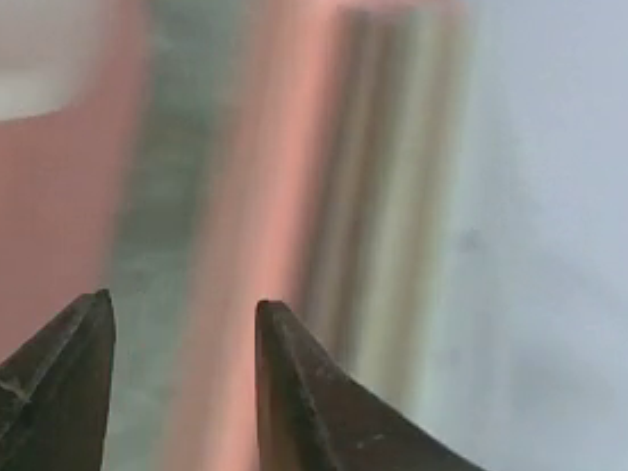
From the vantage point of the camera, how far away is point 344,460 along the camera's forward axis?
0.270 ft

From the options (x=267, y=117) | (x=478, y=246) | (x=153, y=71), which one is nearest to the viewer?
(x=267, y=117)

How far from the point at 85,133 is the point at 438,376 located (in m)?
0.259

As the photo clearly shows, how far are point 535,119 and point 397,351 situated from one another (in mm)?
565

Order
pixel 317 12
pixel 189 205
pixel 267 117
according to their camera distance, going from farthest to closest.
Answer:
pixel 189 205 > pixel 317 12 > pixel 267 117

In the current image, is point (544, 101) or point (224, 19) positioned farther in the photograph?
point (544, 101)

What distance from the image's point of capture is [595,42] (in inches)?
28.43

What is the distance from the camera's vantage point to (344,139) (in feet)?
0.816

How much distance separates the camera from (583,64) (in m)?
0.727

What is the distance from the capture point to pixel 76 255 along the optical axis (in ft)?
1.420

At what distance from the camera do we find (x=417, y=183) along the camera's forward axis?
232 mm

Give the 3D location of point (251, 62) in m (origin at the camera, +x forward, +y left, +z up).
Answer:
(0.229, 0.016, 0.045)

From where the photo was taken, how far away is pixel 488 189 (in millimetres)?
292

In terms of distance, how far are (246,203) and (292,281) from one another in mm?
31

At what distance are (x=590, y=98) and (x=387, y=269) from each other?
556 mm

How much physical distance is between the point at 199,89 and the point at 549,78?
0.988ft

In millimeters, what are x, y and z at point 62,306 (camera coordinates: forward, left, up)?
(425, 123, -34)

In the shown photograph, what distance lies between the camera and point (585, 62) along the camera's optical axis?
0.726 m

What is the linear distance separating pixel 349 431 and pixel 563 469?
74.7 cm

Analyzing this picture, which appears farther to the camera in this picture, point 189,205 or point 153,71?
point 189,205

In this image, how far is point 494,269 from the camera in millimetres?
316

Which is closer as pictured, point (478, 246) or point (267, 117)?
point (267, 117)

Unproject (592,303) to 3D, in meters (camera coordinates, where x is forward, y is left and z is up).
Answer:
(0.756, -0.225, -0.055)
